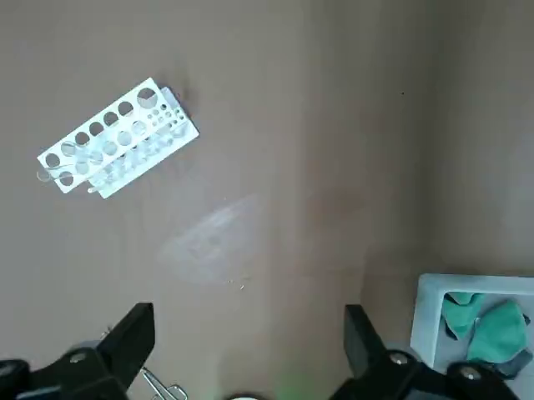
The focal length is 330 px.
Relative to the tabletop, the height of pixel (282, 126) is 0 centimetres.
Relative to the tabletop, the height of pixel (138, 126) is 10 centimetres.
